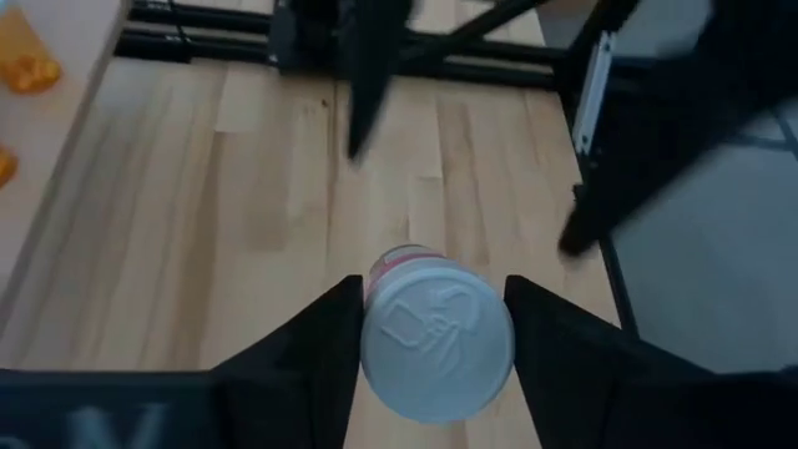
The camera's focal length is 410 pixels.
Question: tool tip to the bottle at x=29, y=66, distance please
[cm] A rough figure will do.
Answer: 36

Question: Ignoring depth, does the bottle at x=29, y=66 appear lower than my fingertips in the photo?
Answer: no

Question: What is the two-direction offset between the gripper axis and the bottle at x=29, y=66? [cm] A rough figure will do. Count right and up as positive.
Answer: (-28, 7)

